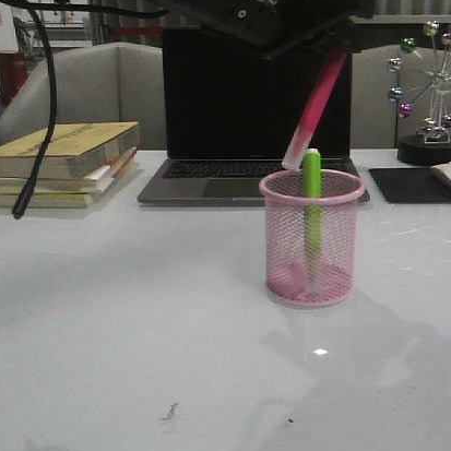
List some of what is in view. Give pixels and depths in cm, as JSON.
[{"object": "green highlighter pen", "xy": [311, 161], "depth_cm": 48.3}, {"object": "ferris wheel desk toy", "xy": [420, 90], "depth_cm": 112.3}, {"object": "black mouse pad", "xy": [444, 182], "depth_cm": 73.8}]
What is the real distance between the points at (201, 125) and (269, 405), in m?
0.618
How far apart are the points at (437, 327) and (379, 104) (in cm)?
79.4
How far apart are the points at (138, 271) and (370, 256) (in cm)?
23.8
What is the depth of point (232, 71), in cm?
85.4
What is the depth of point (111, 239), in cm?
60.6
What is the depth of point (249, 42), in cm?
84.6
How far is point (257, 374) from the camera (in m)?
0.384
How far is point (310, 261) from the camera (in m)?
0.443
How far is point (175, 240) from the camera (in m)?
0.607
